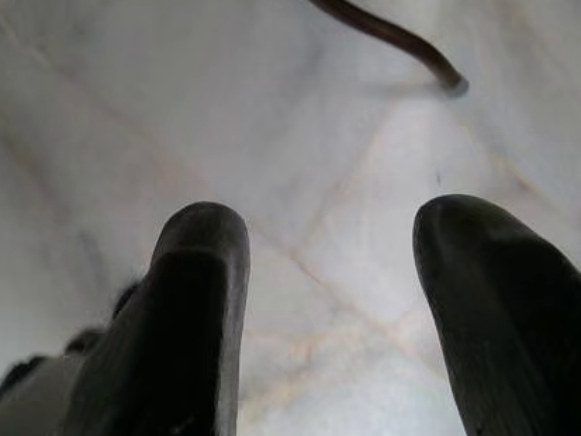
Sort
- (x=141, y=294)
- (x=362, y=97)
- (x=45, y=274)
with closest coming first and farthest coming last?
(x=141, y=294), (x=45, y=274), (x=362, y=97)

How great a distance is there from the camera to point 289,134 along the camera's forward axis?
0.663 metres

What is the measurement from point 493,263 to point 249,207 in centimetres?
58.3

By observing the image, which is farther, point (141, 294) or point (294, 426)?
point (294, 426)

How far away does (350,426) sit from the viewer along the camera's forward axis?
26.48 inches

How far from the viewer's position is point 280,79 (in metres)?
0.661

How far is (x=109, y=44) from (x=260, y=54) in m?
0.175

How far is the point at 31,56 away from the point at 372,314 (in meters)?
0.488

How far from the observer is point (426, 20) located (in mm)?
694

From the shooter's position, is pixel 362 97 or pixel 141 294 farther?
pixel 362 97

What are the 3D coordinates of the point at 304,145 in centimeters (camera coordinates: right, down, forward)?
(1.6, -8.5, 66.7)

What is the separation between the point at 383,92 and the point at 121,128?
310 mm

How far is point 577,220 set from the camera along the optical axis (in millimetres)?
727

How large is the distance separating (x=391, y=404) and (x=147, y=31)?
51.5 cm

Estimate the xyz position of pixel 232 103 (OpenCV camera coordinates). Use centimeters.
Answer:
(-6.7, -13.3, 65.1)

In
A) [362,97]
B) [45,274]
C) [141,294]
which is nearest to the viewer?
[141,294]

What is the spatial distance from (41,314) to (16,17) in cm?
33.5

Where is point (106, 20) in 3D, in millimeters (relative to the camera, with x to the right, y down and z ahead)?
(-211, -226, 626)

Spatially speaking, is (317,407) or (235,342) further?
(317,407)

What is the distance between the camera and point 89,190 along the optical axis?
622 millimetres

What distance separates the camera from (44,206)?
0.613m

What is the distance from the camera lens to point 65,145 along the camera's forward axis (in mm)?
618

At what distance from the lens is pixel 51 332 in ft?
2.013
